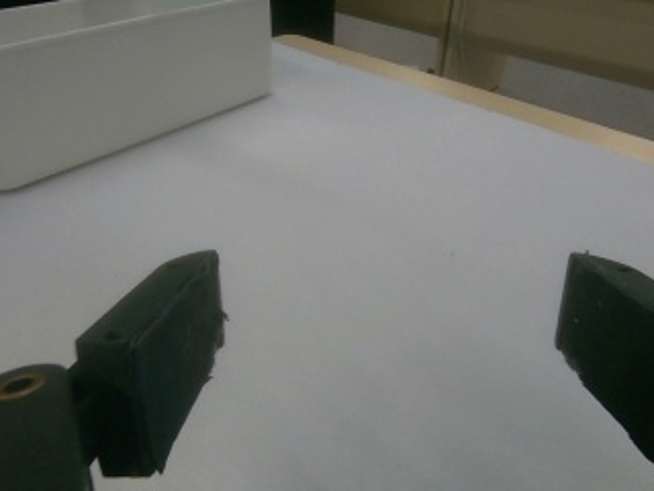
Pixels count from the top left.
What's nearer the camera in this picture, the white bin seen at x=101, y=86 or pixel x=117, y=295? pixel x=117, y=295
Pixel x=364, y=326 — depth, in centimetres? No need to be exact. 23cm
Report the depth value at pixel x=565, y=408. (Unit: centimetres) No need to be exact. 19cm
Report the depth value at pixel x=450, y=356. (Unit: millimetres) 215mm
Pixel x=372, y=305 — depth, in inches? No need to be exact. 9in
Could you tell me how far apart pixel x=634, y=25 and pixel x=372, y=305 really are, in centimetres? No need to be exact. 158cm
